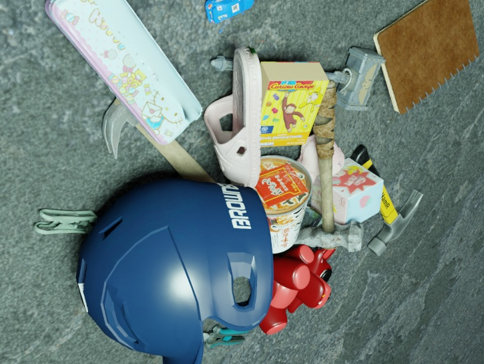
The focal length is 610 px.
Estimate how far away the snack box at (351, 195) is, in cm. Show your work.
Opposite edges: (312, 191), (382, 191)
True size ~ 12.9 cm
Size in pixels = 382 - 312 = 70 px
Distance = focal length * true size / size in pixels = 610 * 12.9 / 70 = 112.4 cm
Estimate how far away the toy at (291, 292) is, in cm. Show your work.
Opposite edges: (295, 245), (277, 332)
True size ~ 16.7 cm
Size in pixels = sqrt((295 - 277)**2 + (332 - 245)**2) = 89 px
Distance = focal length * true size / size in pixels = 610 * 16.7 / 89 = 114.5 cm
